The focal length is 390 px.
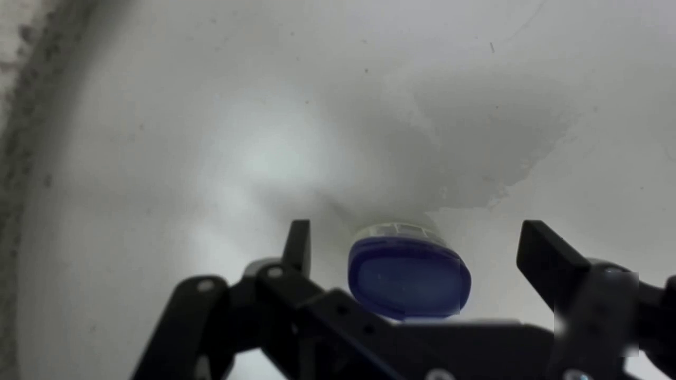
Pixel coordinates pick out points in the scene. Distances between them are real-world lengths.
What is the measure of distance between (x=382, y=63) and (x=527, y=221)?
0.102m

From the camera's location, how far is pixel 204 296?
4.02 inches

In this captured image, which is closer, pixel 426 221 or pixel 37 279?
pixel 37 279

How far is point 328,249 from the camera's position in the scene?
0.736 ft

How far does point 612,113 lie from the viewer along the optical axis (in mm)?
201

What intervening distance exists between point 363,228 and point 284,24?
0.365 feet

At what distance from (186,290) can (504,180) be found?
17.7cm

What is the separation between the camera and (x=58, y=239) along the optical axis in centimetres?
12.6

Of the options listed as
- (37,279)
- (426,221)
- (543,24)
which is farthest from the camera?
(426,221)

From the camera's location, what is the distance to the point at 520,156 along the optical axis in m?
0.212

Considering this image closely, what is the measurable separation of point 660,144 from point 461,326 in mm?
185

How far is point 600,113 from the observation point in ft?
0.663

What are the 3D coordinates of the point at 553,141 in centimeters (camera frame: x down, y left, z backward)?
(-2.7, -11.4, -20.9)

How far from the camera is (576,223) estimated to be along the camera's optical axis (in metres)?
0.222

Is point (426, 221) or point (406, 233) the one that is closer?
point (406, 233)

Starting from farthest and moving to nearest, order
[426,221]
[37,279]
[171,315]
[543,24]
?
[426,221], [543,24], [37,279], [171,315]

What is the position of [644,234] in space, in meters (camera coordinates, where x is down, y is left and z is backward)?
(0.025, -0.171, -0.219)

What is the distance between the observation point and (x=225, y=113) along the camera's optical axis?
0.619 feet

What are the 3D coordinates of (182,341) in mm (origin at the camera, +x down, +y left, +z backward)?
(34, 36, -87)

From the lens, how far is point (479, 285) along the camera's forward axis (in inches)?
9.25

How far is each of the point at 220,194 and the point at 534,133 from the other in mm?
171

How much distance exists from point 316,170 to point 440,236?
8.3cm

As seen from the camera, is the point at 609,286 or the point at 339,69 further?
the point at 339,69
